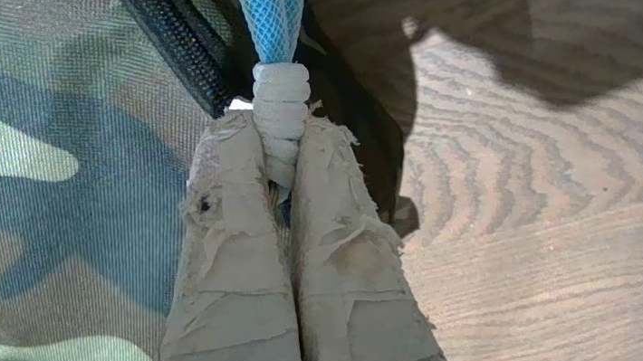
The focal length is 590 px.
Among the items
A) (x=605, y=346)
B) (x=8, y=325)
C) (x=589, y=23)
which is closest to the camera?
(x=8, y=325)

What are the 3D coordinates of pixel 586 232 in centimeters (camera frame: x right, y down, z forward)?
(16.3, 3.2, 39.8)

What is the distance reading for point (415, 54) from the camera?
0.342 meters

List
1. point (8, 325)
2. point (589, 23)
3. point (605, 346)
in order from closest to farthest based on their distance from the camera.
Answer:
point (8, 325)
point (589, 23)
point (605, 346)

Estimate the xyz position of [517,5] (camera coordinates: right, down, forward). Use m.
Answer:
(0.101, -0.093, 0.326)

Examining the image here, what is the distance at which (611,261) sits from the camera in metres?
0.410

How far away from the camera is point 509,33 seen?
33.4 centimetres

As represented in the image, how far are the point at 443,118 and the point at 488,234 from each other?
0.091 metres

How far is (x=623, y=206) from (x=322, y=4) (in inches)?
8.72

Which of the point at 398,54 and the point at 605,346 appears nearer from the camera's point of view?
the point at 398,54

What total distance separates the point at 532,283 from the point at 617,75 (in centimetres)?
15.0

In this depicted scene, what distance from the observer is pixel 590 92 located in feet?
1.149

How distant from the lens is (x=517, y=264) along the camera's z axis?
0.415 metres

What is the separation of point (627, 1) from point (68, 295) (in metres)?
0.306

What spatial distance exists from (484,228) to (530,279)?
0.175 feet

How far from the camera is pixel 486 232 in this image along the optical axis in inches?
15.88

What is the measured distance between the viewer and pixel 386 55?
0.343m

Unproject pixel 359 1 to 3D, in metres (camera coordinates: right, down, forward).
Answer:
(0.020, -0.099, 0.327)

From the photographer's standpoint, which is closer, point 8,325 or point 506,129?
point 8,325

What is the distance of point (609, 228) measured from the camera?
396 mm

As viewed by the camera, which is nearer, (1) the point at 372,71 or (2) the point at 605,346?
(1) the point at 372,71

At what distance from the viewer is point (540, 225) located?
1.304 feet

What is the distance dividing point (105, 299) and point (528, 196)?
27.5 centimetres
